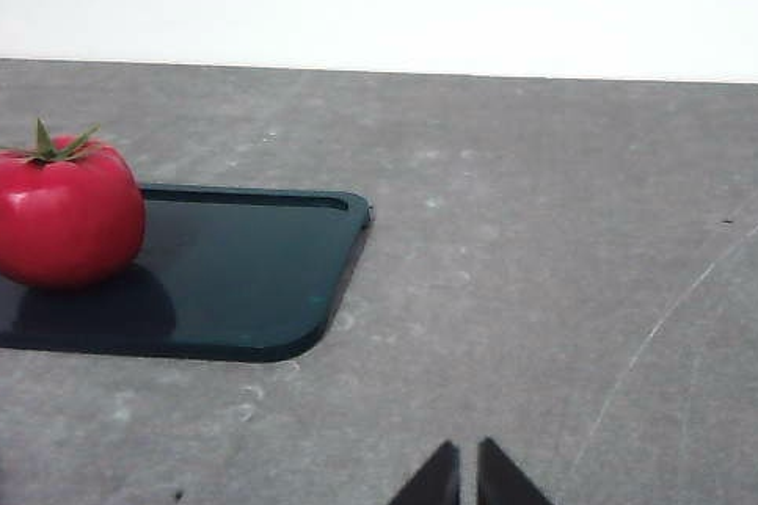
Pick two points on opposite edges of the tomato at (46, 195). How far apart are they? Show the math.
True size ≈ 7.4 cm
Edges: (14, 149), (104, 278)
Apparent size = sqrt((104 - 14)^2 + (278 - 149)^2) = 157 px
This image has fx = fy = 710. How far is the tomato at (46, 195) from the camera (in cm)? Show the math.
Depth = focal length * true size / apparent size = 710 * 7.4 / 157 = 33.5 cm
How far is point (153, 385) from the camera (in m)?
0.310
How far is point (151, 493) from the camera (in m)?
0.261
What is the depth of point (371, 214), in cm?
44.6
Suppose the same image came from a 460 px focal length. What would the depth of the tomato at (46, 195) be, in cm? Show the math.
Depth = focal length * true size / apparent size = 460 * 7.4 / 157 = 21.7 cm
